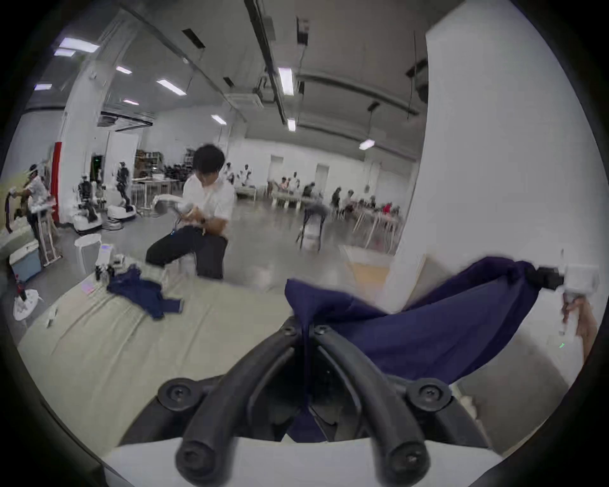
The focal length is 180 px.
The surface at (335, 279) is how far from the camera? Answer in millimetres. about 2322 millimetres
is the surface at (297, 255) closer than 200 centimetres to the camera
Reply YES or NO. NO
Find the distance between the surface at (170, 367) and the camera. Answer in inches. about 15.1 inches
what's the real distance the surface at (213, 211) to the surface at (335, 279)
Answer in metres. about 1.735 metres
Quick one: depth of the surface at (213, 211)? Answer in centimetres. about 110.1 centimetres
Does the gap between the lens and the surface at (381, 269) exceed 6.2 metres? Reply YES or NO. NO
